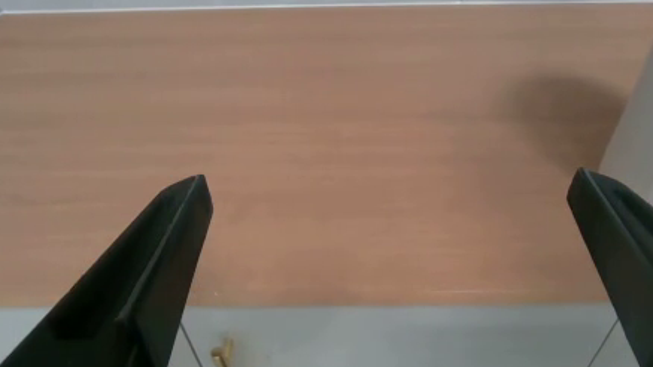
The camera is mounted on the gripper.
measured depth of the spot at pixel x=522, y=260 ... 385 mm
farther item, the spot at pixel x=249, y=9 vs the spot at pixel x=397, y=327 ... the spot at pixel x=249, y=9
camera-to-spot at pixel x=461, y=17 distance ... 768 mm
